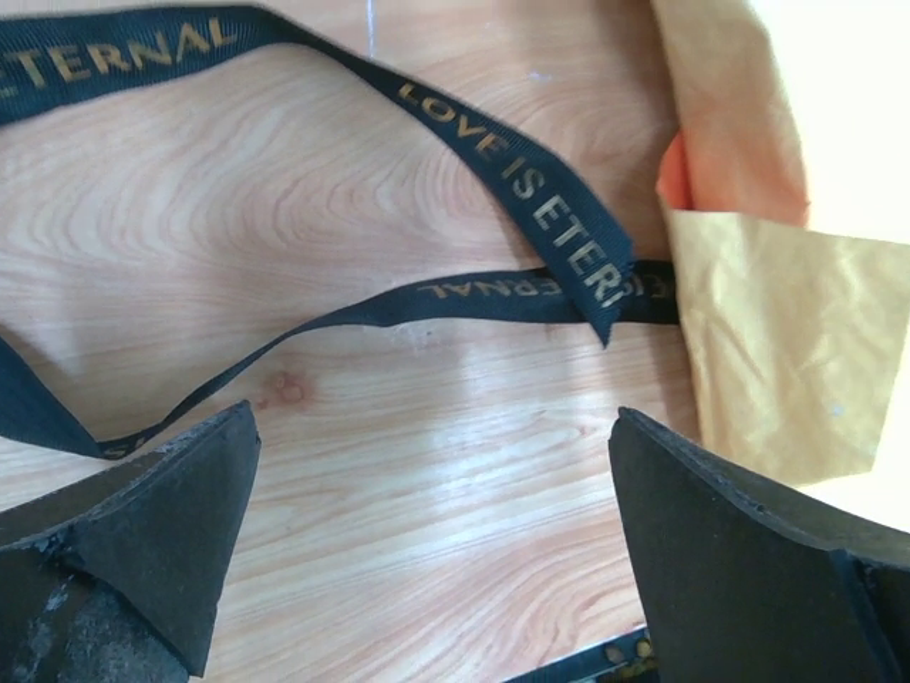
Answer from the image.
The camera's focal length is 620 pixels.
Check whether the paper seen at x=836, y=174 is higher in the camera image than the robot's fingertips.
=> Yes
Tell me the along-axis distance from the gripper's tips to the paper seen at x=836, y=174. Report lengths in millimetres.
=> 56 millimetres
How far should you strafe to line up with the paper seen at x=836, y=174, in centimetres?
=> Right: 10.6 centimetres
